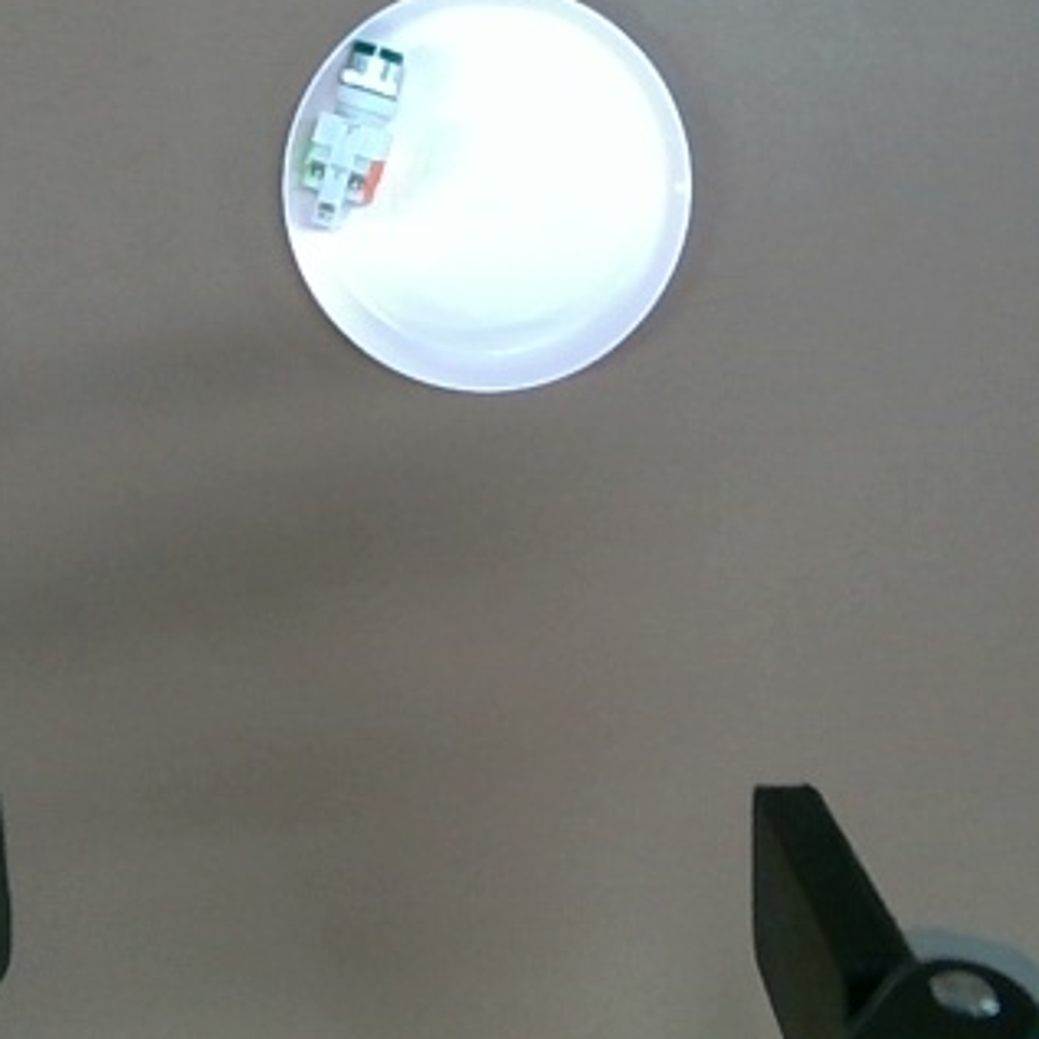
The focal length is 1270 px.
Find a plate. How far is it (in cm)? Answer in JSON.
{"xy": [516, 234], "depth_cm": 59.4}
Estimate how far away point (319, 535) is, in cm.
62.4
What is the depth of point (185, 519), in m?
0.626
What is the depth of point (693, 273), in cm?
59.5
